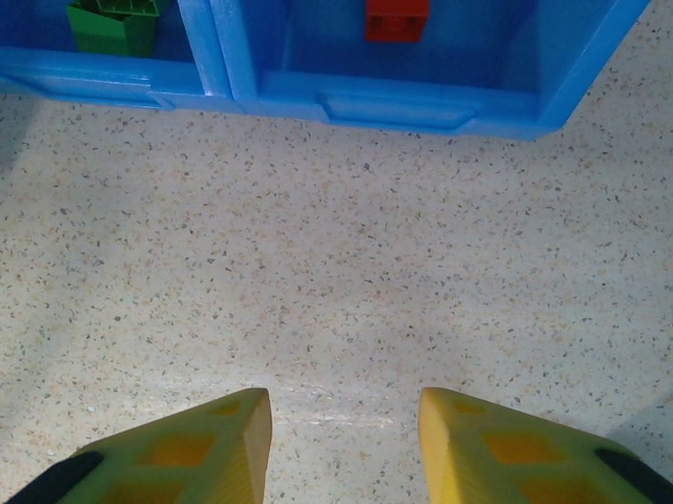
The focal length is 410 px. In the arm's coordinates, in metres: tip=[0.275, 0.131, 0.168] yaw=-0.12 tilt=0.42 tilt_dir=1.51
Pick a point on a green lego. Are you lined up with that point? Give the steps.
Green lego: at (101, 34)
Going straight down, the gripper lands at: (350, 303)
Offset right in the picture: about -0.130 m
Offset up in the picture: about 0.151 m
Picture right, in the arm's axes = (cos(yaw), sin(yaw)) = (cos(-0.12), sin(-0.12)) = (0.993, -0.120)
Picture up, in the arm's axes = (-sin(yaw), cos(yaw)) = (0.120, 0.993)
Move = offset right * picture right + offset up * picture up = -0.130 * (0.993, -0.120) + 0.151 * (0.120, 0.993) = (-0.111, 0.166) m
New position = tip + move = (0.275, 0.131) + (-0.111, 0.166) = (0.164, 0.297) m
Distance to move = sqrt((-0.111)^2 + 0.166^2) = 0.200 m
Lined up (within 0.02 m)? 0.200 >= 0.02, so no
